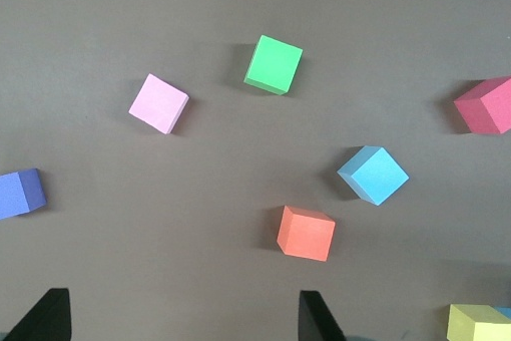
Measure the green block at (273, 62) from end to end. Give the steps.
Real size ≈ 6.7 cm
Edges: (264, 90), (281, 43)
Size in pixels = √((281 − 264)² + (90 − 43)²) = 50 px
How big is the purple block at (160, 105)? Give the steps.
Real size ≈ 6.4 cm
Edges: (139, 92), (179, 116)
Size in pixels = √((179 − 139)² + (116 − 92)²) = 47 px
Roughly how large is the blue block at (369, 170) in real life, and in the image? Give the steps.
Real size ≈ 7.8 cm
Edges: (355, 154), (391, 194)
Size in pixels = √((391 − 355)² + (194 − 154)²) = 54 px
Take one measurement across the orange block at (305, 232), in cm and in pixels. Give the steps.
Real size ≈ 6.7 cm
Edges: (301, 256), (310, 211)
Size in pixels = √((310 − 301)² + (256 − 211)²) = 46 px
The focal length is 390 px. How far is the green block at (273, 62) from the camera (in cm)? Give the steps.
Depth = focal length × real size / size in pixels = 390 × 6.7 / 50 = 52.3 cm
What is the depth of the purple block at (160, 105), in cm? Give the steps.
Depth = focal length × real size / size in pixels = 390 × 6.4 / 47 = 53.1 cm
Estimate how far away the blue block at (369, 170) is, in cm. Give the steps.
Depth = focal length × real size / size in pixels = 390 × 7.8 / 54 = 56.3 cm
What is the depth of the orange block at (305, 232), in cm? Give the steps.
Depth = focal length × real size / size in pixels = 390 × 6.7 / 46 = 56.8 cm
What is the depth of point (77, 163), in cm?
60.8
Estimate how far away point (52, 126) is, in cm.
60.2
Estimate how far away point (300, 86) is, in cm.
59.5
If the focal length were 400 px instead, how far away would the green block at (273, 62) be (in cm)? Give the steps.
Depth = focal length × real size / size in pixels = 400 × 6.7 / 50 = 53.6 cm
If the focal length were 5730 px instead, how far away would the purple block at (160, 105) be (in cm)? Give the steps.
Depth = focal length × real size / size in pixels = 5730 × 6.4 / 47 = 780.3 cm
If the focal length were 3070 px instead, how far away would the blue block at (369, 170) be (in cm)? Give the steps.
Depth = focal length × real size / size in pixels = 3070 × 7.8 / 54 = 443.4 cm
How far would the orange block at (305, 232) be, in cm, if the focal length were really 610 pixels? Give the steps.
Depth = focal length × real size / size in pixels = 610 × 6.7 / 46 = 88.8 cm
